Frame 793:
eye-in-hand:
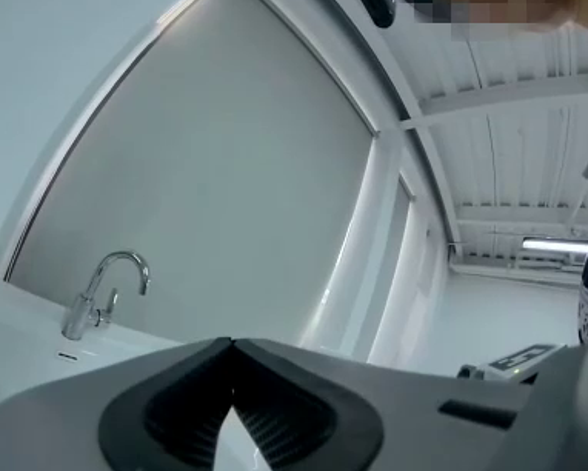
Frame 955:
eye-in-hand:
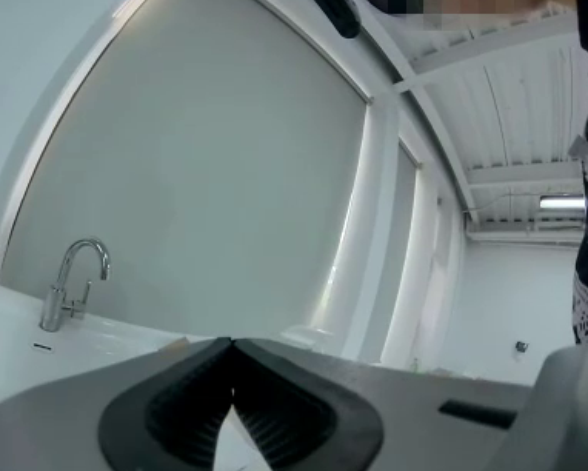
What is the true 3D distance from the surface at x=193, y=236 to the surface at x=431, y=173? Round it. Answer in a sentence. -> Going straight from the surface at x=193, y=236 to the surface at x=431, y=173 covers 2.7 meters.
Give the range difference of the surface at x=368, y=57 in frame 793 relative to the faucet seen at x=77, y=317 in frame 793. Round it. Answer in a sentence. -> The distance from the camera to the surface at x=368, y=57 in frame 793 minus the distance to the faucet seen at x=77, y=317 in frame 793 comes out to 1.2 meters.
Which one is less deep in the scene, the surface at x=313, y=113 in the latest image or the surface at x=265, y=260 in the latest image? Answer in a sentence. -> Out of the surface at x=313, y=113 in the latest image and the surface at x=265, y=260 in the latest image, closest to the camera is the surface at x=265, y=260 in the latest image.
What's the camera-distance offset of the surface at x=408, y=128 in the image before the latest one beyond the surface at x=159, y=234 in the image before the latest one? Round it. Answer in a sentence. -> Measured from the camera, the surface at x=408, y=128 in the image before the latest one sits behind the surface at x=159, y=234 in the image before the latest one by 1.3 meters.
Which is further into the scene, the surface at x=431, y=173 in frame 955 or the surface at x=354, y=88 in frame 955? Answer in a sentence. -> Ranking the surface at x=431, y=173 in frame 955 and the surface at x=354, y=88 in frame 955 by depth, the farther comes out as the surface at x=431, y=173 in frame 955.
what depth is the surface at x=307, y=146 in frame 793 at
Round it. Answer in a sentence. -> The picture puts the surface at x=307, y=146 in frame 793 at a depth of 1.3 meters.
